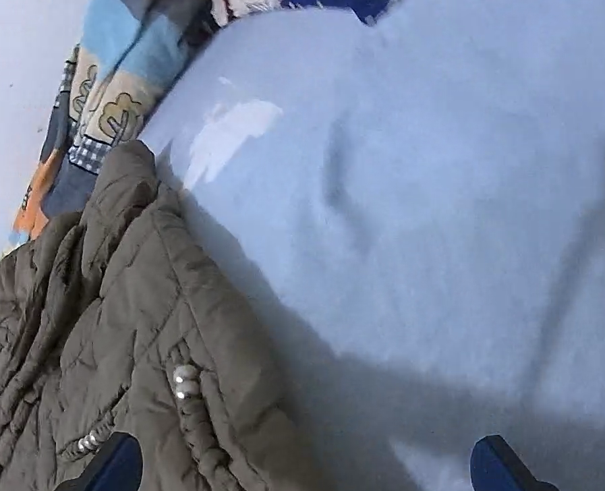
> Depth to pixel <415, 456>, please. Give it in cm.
It's roughly 12.0 cm from the lens.
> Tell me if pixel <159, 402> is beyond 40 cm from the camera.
no
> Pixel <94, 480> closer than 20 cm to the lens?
yes
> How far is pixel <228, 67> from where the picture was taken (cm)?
Approximately 51.0 cm.
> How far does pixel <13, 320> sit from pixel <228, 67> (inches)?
Around 16.2 in, point to point.
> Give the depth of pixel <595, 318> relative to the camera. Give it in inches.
Somewhere near 4.0 in.
